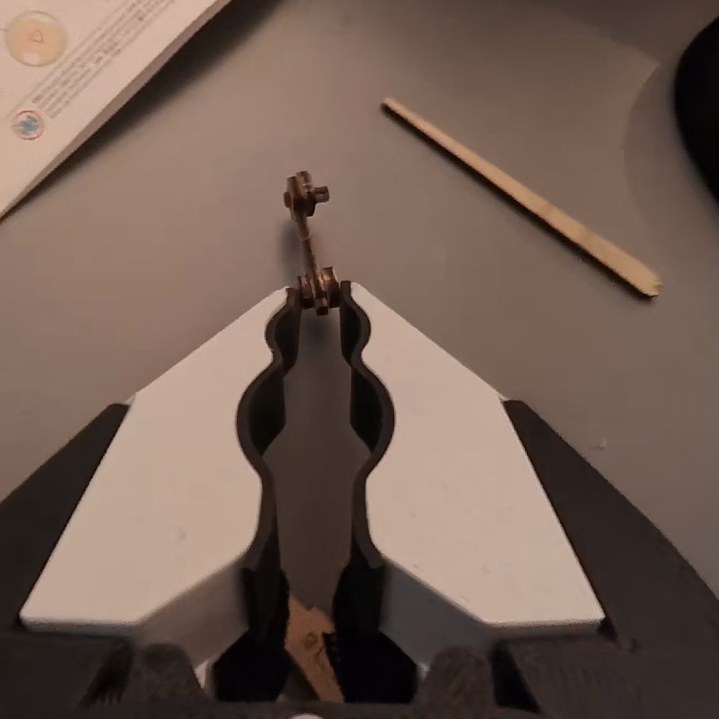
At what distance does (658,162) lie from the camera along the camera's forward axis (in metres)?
0.20

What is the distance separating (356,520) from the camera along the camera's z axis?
7.7 cm

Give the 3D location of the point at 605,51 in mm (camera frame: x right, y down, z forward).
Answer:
(85, -109, 209)

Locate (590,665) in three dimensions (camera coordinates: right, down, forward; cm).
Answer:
(2.3, 3.1, 6.2)

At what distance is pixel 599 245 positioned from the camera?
0.616ft

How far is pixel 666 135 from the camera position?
0.684 ft

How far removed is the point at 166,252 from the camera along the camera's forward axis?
15.6 cm

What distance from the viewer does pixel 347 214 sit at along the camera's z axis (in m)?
0.17

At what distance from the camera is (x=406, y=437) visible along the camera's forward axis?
0.09 m

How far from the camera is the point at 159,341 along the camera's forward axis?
151mm

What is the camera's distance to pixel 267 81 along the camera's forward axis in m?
0.17
